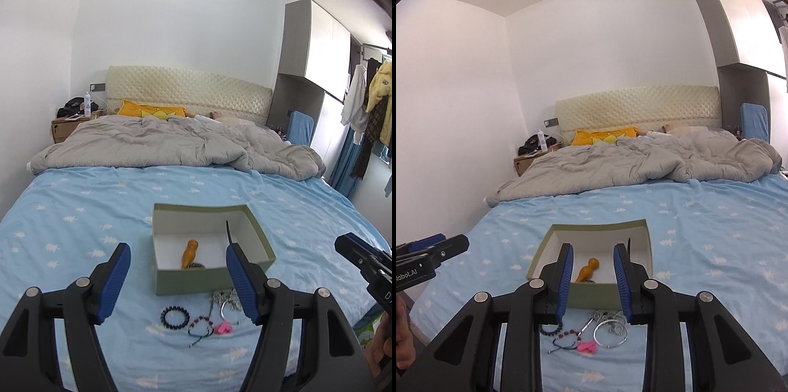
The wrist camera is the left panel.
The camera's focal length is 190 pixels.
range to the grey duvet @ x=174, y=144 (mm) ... 876
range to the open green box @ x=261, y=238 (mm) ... 401
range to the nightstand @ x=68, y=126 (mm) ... 1224
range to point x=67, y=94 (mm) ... 1345
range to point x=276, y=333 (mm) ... 48
